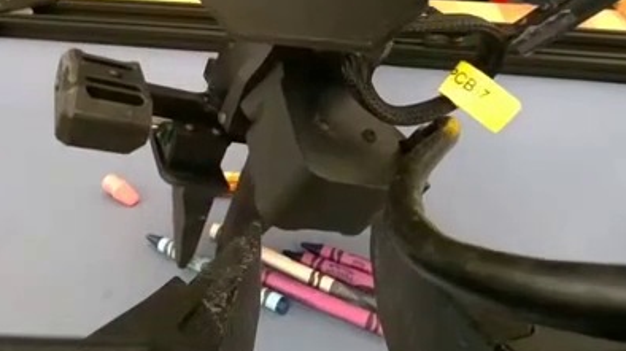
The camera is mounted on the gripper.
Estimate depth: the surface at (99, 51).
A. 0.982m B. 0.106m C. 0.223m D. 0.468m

D

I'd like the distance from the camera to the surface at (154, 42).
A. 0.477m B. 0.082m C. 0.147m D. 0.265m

A

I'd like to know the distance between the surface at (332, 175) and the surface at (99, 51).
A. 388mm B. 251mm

A

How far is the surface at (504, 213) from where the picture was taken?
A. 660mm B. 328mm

B

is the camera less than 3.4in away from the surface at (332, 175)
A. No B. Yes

A

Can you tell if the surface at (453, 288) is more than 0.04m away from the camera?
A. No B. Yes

B

